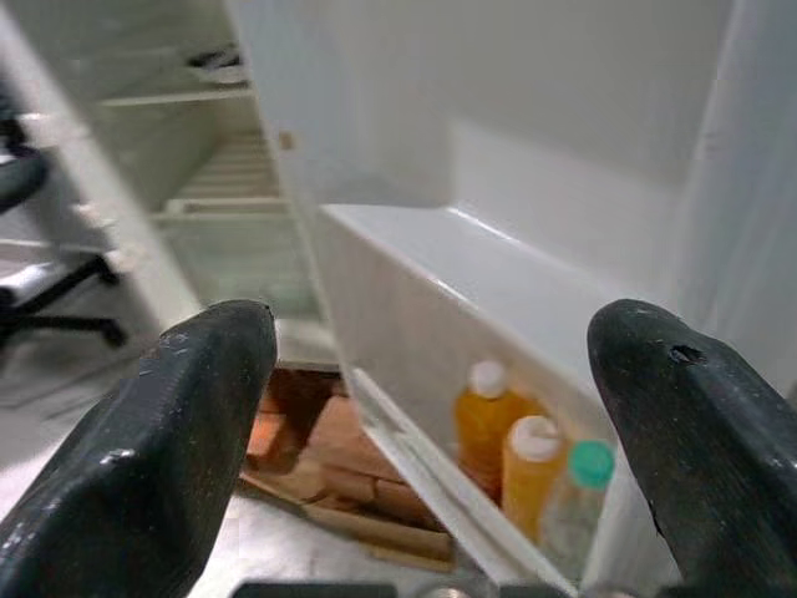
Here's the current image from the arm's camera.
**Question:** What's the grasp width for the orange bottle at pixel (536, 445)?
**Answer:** About 4.4 centimeters

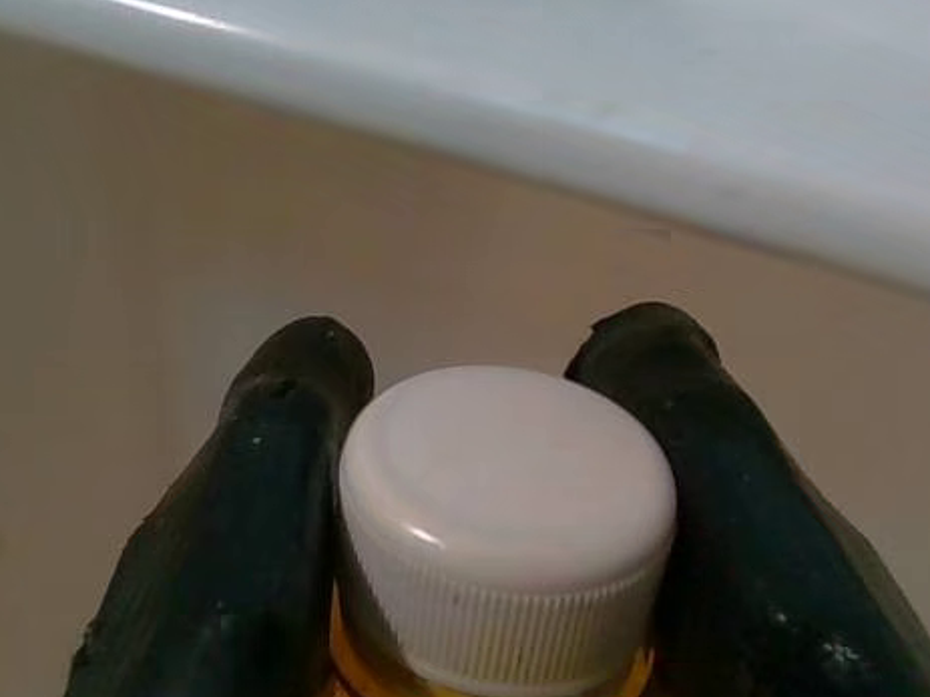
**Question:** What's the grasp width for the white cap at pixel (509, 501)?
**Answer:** About 2.5 centimeters

